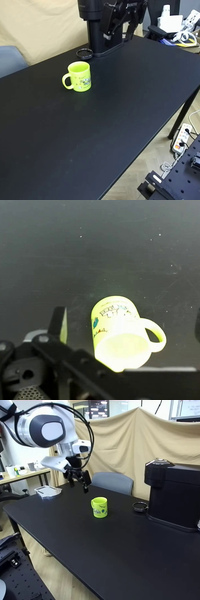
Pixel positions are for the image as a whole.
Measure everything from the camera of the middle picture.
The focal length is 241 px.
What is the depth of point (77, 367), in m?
0.089
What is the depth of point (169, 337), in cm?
48.4
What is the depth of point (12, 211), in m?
0.338
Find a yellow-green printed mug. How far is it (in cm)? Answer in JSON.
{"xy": [117, 330], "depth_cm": 34.1}
